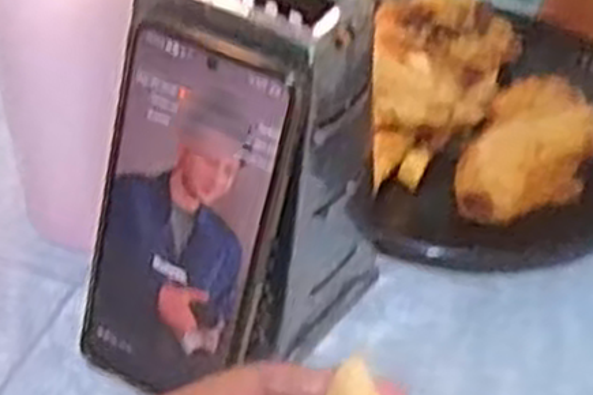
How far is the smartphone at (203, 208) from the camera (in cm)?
43.8
